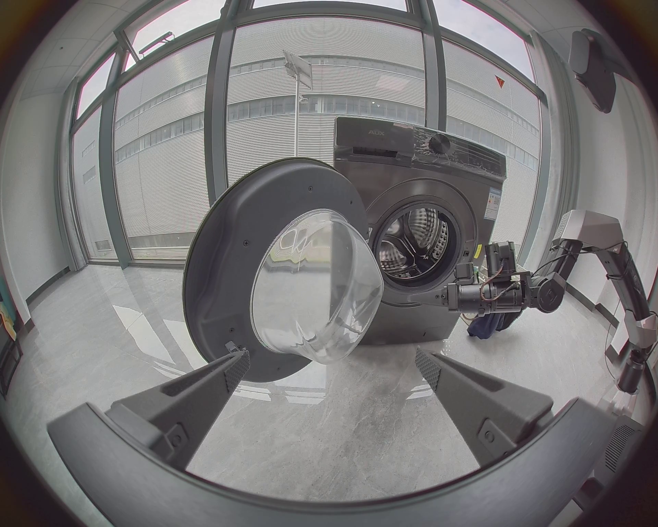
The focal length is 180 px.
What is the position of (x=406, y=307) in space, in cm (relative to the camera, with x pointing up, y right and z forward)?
(-17.1, 30.0, 64.1)

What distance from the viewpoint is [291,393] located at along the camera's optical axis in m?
0.543

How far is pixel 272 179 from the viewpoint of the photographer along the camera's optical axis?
0.207m

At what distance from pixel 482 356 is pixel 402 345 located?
42.3 centimetres

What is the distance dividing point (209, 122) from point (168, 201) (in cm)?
78.6

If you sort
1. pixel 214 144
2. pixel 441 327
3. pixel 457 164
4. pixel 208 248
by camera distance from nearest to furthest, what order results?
pixel 208 248 < pixel 457 164 < pixel 441 327 < pixel 214 144

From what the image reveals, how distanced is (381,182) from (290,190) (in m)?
0.322

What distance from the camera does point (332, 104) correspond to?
0.918 metres

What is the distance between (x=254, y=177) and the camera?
200 mm

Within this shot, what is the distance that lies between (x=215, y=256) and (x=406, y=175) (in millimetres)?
493

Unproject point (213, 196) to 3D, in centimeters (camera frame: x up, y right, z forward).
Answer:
(44.9, -77.9, 103.8)

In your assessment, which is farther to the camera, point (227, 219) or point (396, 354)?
point (396, 354)

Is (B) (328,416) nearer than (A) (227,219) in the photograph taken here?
No

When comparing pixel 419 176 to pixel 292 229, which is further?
pixel 419 176

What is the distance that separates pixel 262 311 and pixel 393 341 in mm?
680

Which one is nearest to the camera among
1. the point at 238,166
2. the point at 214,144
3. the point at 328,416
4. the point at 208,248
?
the point at 208,248

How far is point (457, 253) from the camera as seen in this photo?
543 mm

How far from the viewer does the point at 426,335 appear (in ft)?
2.345

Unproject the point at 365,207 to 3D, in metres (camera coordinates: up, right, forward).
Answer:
(0.159, 0.105, 0.490)

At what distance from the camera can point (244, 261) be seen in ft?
0.691

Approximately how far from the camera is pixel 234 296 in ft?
0.701

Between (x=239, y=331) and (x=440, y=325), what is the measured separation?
2.609 feet

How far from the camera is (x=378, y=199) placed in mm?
478
